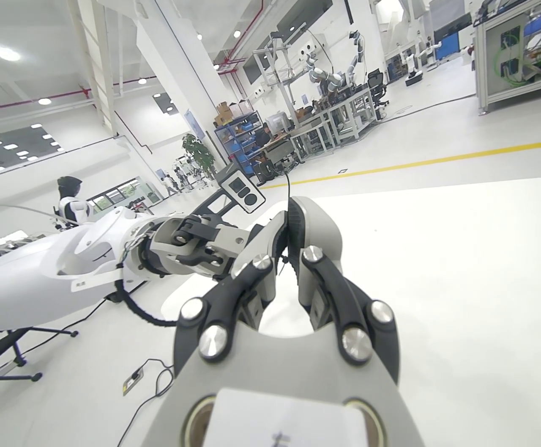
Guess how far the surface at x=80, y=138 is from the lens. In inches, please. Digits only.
221.8

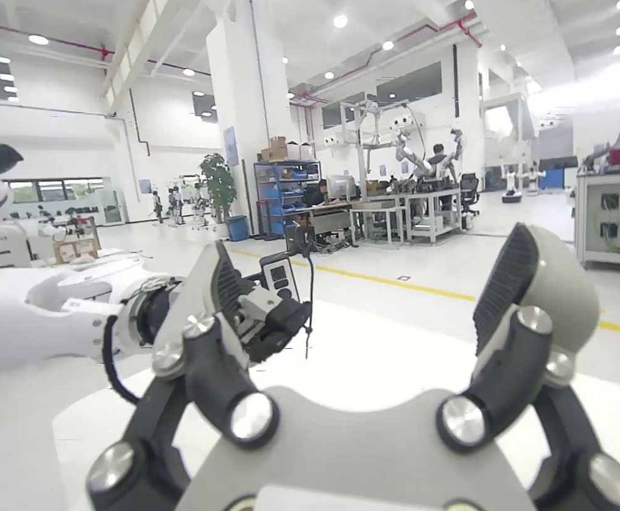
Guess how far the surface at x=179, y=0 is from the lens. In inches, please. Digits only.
203.4

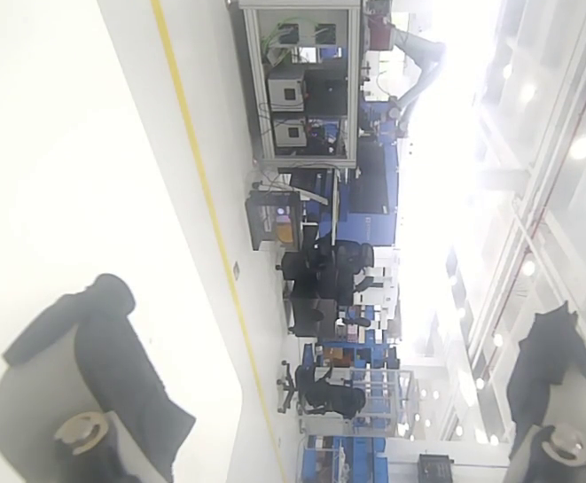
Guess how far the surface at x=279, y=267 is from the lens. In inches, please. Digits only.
189.3

